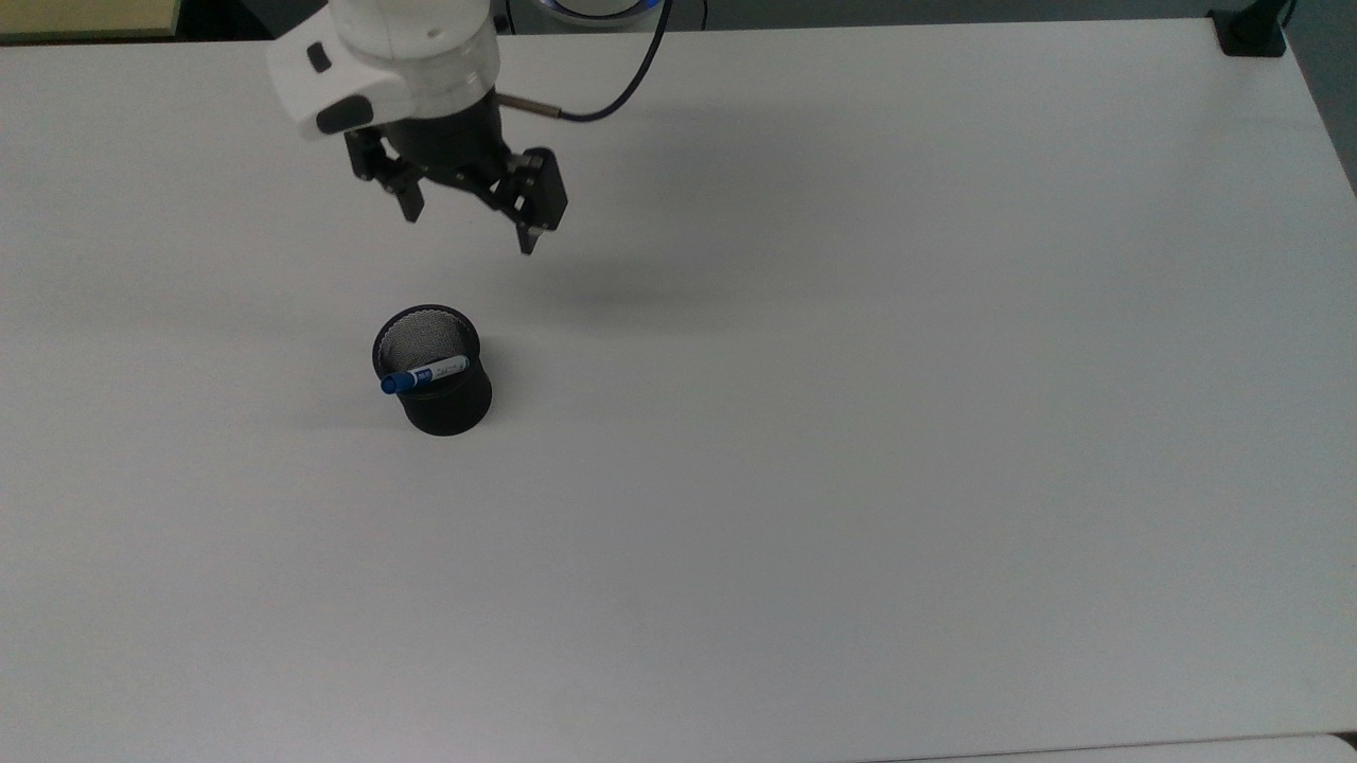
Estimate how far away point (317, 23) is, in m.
0.53
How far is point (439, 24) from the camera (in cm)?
49.8
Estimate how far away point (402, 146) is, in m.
0.59
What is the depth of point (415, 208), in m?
0.72
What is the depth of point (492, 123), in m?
0.60
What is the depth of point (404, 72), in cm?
51.6
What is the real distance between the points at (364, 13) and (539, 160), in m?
0.16
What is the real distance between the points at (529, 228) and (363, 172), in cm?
12.4
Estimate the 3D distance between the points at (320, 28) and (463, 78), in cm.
8.4
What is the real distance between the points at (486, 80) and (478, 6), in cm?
4.8
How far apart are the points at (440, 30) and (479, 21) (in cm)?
2.8
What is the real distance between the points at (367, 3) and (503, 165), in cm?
16.1
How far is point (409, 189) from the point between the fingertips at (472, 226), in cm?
5.3
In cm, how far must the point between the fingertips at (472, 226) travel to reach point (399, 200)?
5.6
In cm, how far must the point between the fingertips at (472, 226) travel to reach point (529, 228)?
6.1
